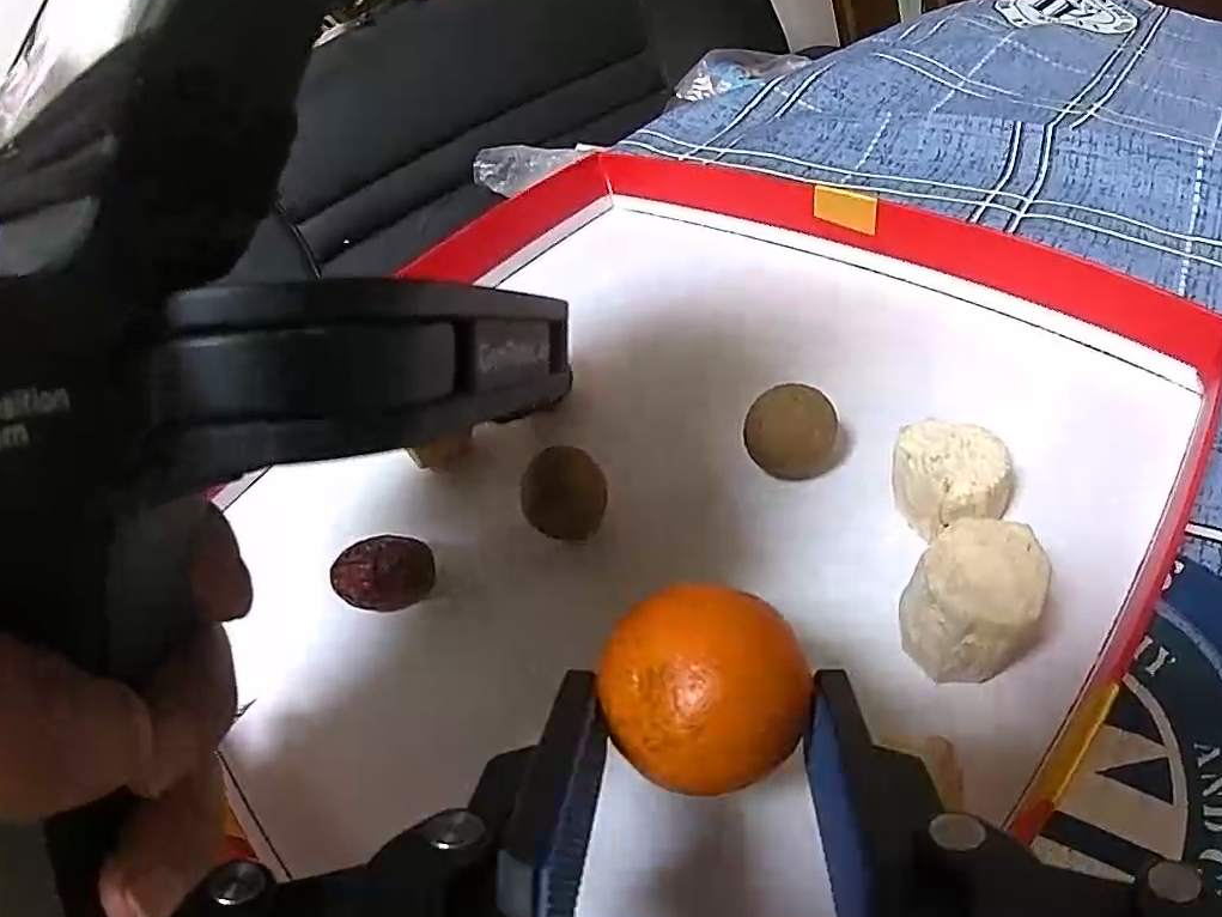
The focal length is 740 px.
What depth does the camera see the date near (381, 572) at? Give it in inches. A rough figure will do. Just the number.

6

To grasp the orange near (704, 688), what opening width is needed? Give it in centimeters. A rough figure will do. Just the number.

3

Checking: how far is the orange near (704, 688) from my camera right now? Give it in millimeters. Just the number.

99

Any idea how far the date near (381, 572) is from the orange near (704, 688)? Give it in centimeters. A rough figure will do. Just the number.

10

